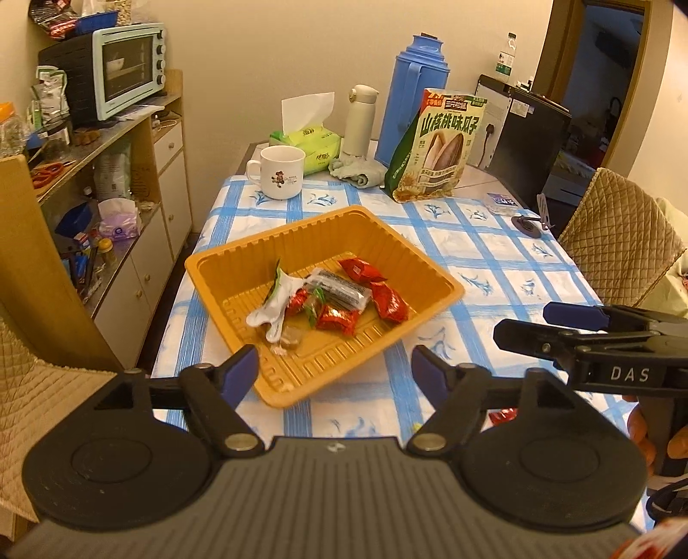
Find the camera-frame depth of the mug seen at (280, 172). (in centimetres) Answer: 54.2
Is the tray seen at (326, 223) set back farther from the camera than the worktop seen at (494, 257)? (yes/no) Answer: No.
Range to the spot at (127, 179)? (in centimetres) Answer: 93.7
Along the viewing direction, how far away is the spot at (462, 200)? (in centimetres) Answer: 71.4
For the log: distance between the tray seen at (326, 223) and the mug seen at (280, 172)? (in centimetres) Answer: 16.5
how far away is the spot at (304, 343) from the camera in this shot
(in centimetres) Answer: 36.4
